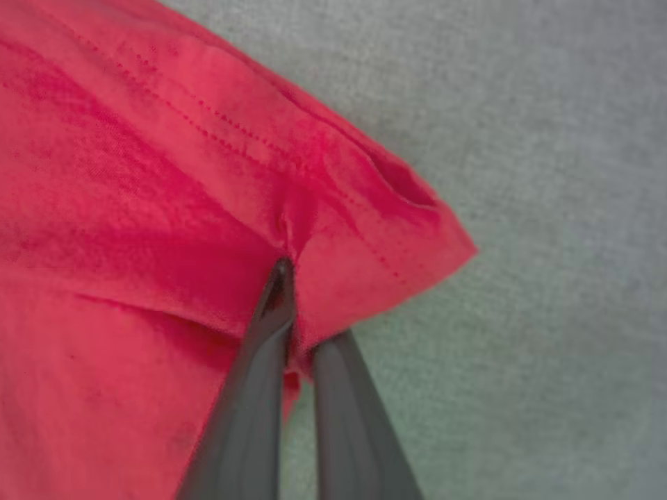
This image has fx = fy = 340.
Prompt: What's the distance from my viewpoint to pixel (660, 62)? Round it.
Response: About 10 centimeters.

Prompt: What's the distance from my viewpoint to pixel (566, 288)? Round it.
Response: About 10 centimeters.

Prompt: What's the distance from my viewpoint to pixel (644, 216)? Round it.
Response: About 10 centimeters.

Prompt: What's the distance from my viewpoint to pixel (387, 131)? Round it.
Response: About 9 centimeters.

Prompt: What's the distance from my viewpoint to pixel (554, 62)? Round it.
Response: About 9 centimeters.

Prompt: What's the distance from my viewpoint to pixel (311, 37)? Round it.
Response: About 9 centimeters.

